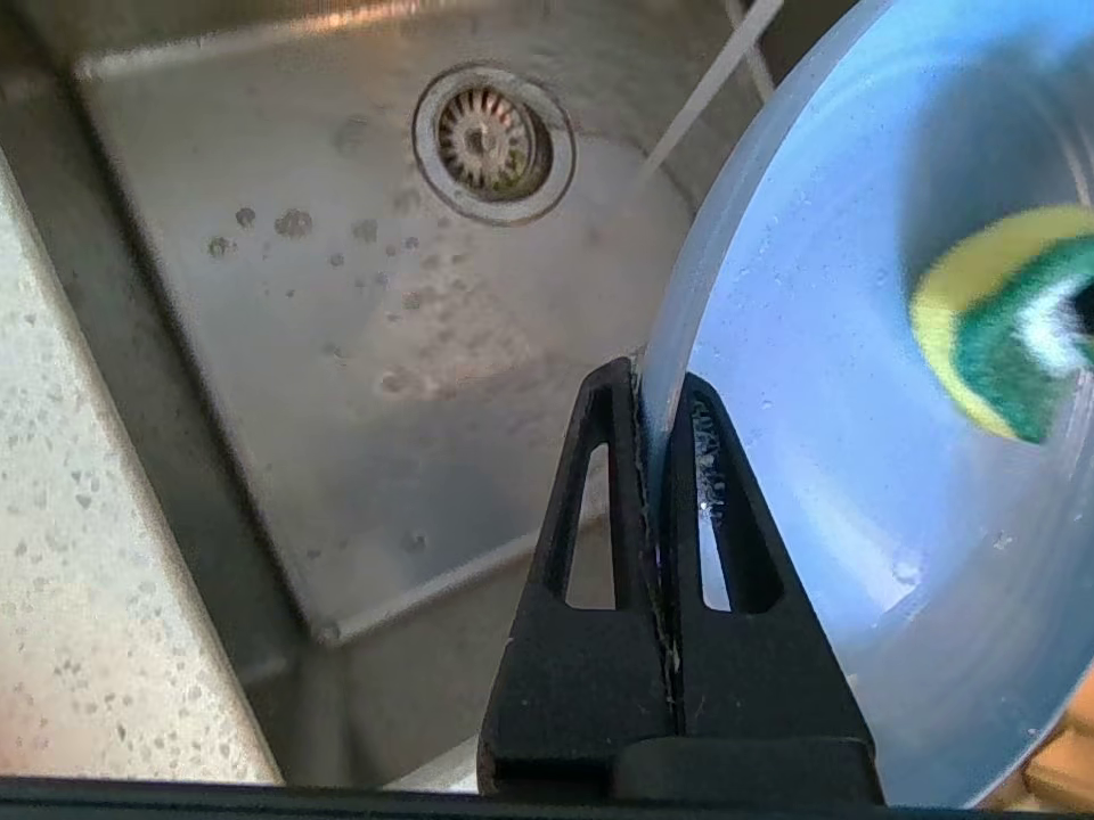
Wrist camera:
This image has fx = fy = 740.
the drain strainer seen at <491, 126> width estimate: 11.7cm.
sensor-to-drain strainer seen at <491, 126> distance: 52.6cm.
